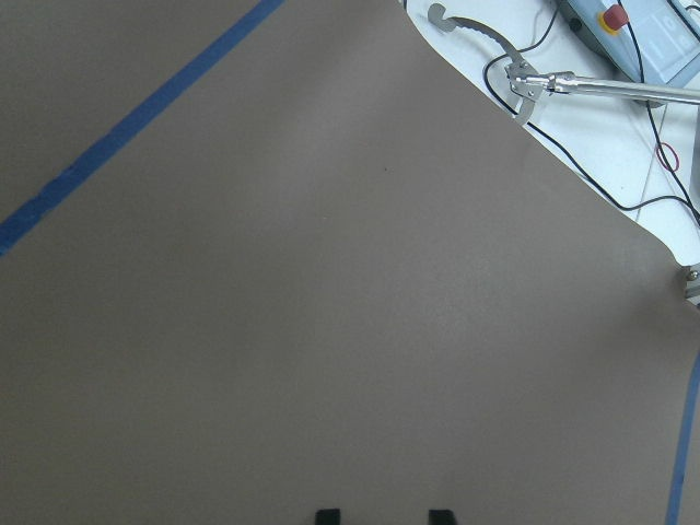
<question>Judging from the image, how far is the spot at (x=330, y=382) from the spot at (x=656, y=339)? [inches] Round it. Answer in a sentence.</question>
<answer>It comes to 10 inches.</answer>
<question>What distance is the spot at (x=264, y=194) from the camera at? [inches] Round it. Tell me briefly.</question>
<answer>Looks like 11 inches.</answer>
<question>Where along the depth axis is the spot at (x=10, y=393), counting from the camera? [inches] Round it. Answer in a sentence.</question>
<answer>I'd say 8 inches.</answer>
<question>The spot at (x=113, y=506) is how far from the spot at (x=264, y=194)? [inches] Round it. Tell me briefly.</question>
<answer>6 inches</answer>
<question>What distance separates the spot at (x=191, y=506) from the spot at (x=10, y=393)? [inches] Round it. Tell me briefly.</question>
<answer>Roughly 3 inches in a straight line.</answer>
